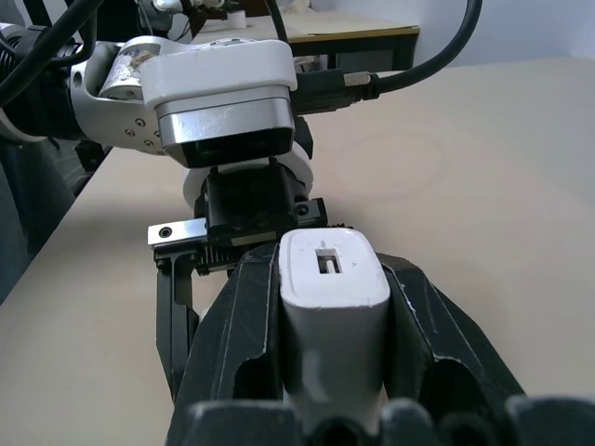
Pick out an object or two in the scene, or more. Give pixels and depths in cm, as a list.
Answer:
- white charger [334, 308]: 6.7 cm

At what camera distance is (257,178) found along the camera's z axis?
0.15 meters

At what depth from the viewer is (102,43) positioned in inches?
8.39

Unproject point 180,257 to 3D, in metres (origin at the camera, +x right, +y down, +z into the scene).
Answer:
(-0.046, 0.015, 0.150)

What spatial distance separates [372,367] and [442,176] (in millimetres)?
282

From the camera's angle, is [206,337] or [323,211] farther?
[323,211]

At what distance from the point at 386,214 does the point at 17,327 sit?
0.24 m

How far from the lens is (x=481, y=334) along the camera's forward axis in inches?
2.48

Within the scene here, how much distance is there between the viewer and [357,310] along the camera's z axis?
6.7 cm

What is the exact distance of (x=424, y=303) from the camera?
6.7 centimetres

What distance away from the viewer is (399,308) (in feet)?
0.22

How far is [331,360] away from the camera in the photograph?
0.07 metres

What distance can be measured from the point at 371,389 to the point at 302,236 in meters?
0.04

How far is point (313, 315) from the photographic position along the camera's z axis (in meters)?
0.07

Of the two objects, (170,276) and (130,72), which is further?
(130,72)

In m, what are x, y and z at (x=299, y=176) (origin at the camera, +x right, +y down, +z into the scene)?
(0.004, -0.023, 0.182)

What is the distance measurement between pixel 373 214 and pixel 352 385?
20.7 cm

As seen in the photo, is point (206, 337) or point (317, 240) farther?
point (317, 240)
